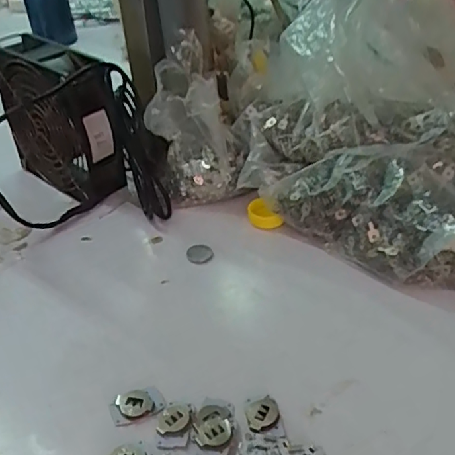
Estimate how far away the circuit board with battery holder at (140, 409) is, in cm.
29.2
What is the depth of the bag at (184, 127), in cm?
41.1
